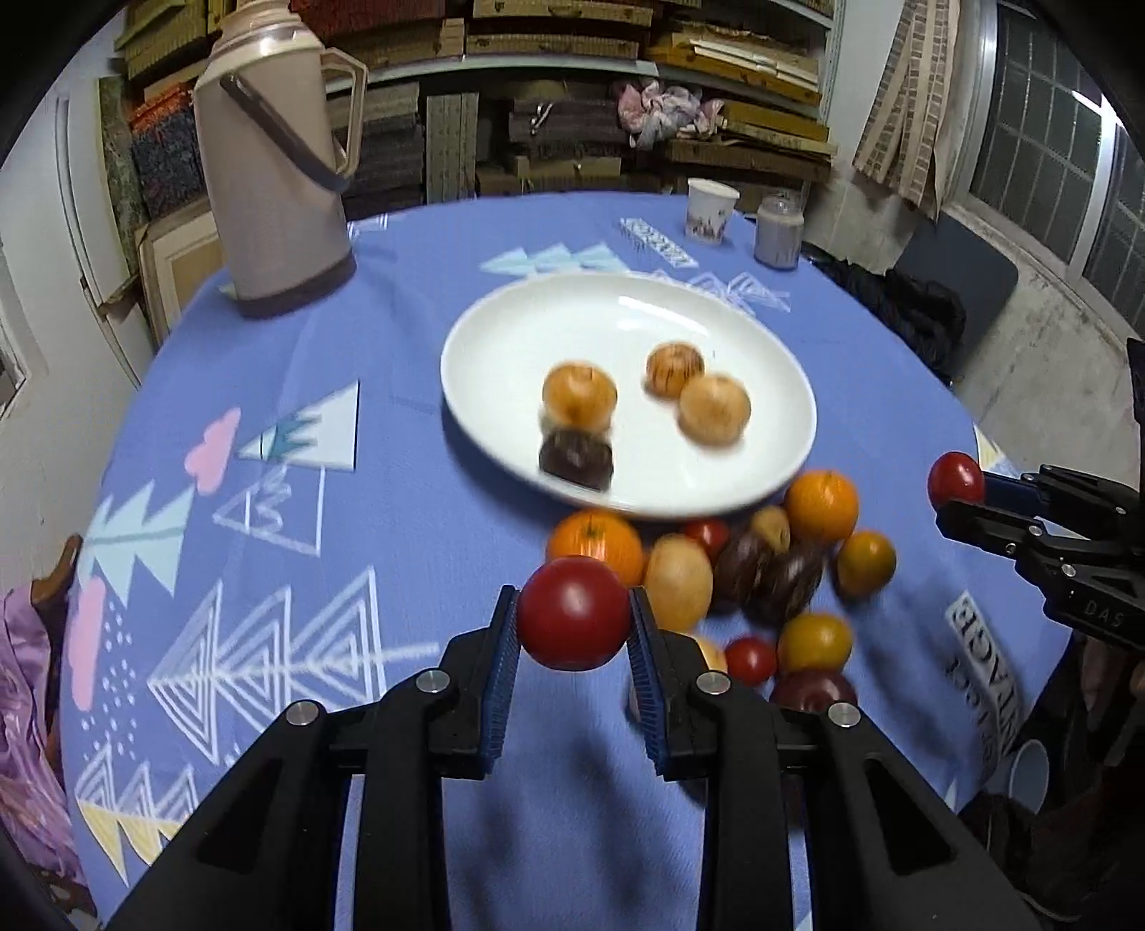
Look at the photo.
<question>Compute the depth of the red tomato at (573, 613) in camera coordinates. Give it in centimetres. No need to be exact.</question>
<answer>10 centimetres</answer>
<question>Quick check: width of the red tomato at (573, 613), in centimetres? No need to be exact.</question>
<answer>3 centimetres</answer>
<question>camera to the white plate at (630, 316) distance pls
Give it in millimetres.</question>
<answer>358 millimetres</answer>
